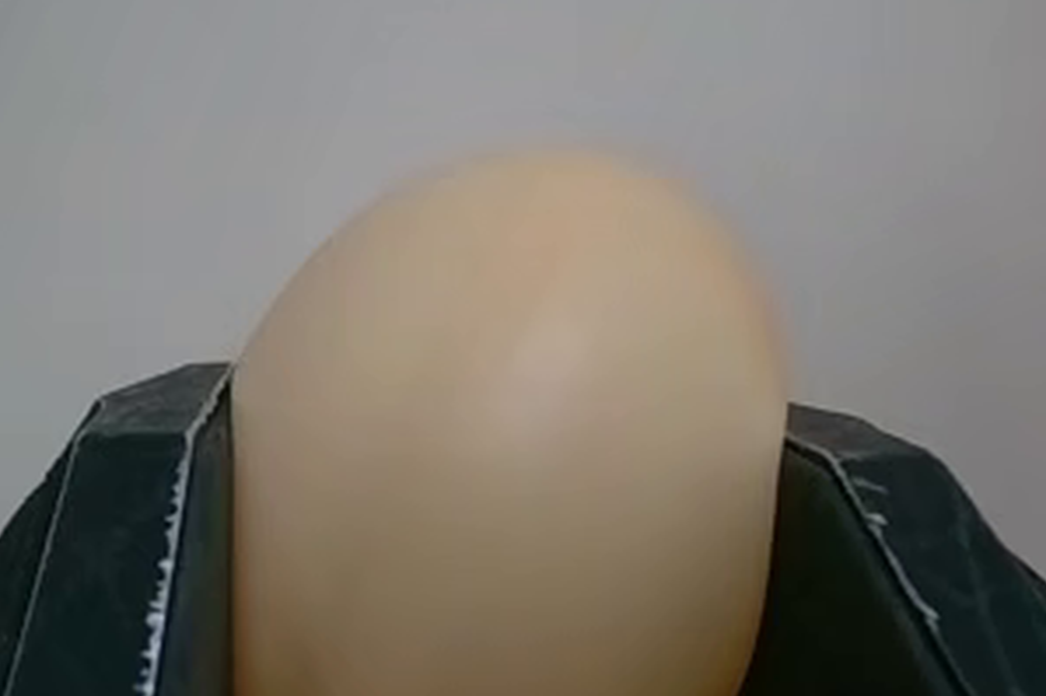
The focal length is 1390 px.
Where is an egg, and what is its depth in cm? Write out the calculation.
Pixel: (509, 400)
Endpoints: (237, 520), (772, 514)
Apparent size = √((772 − 237)² + (520 − 514)²) = 535 px
Real size ≈ 3.2 cm
Distance from the camera = focal length × real size / apparent size = 1390 × 3.2 / 535 = 8.3 cm
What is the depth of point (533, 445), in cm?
7.6
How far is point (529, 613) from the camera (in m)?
0.076
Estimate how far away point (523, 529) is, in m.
0.075
